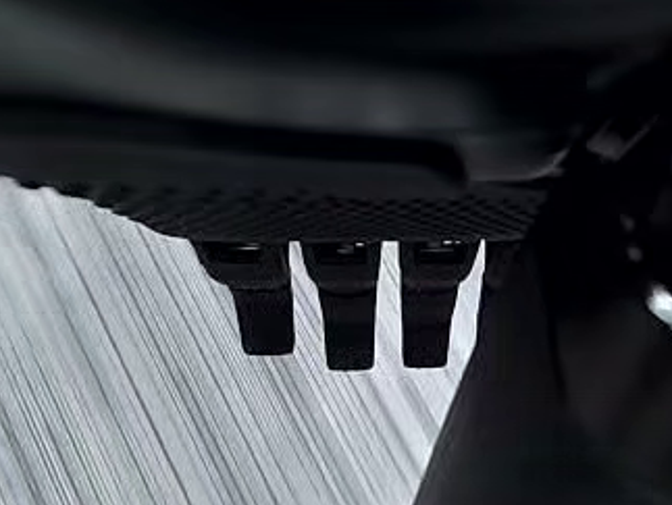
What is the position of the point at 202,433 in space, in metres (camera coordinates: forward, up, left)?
(0.613, -0.175, 0.126)

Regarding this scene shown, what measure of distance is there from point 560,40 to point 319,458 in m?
0.594

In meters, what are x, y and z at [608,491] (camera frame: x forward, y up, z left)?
(0.054, -0.022, -0.025)

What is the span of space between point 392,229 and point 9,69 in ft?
0.165

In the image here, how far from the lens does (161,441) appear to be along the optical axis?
24.01 inches

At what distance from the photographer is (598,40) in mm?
52

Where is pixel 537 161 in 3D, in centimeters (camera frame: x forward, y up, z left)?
(6.2, 0.9, -2.0)

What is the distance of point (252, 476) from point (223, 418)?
64 mm

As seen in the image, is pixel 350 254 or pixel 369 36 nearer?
pixel 369 36

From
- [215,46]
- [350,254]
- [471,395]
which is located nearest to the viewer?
[215,46]

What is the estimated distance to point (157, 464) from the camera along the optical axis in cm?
60.0

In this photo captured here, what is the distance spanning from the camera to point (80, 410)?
62.4 centimetres

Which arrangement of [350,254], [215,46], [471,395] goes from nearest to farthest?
[215,46] < [471,395] < [350,254]

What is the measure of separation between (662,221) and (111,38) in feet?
0.154

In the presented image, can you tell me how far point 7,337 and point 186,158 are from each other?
2.188ft

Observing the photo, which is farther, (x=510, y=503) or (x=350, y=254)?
(x=350, y=254)

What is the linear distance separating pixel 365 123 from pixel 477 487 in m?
0.042

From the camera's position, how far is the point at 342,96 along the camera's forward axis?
0.194 ft

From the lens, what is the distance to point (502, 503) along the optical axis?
6.3 centimetres

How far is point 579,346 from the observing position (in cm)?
5.6

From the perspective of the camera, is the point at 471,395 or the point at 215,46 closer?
the point at 215,46

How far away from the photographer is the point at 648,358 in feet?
0.170

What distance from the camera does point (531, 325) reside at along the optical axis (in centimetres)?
6.0
